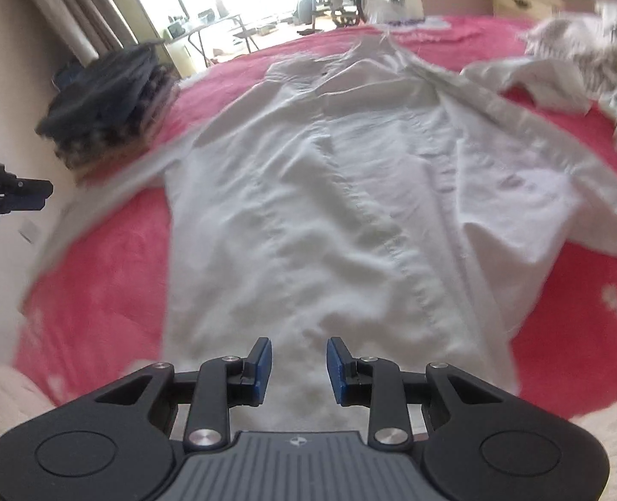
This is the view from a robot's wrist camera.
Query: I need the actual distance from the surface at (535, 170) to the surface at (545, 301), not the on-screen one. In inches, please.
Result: About 5.7 inches apart.
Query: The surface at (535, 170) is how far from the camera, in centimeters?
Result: Around 26.1 centimeters.
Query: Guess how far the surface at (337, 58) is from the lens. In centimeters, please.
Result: 53.1 centimeters from the camera.
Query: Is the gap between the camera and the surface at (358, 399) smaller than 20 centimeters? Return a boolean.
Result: True
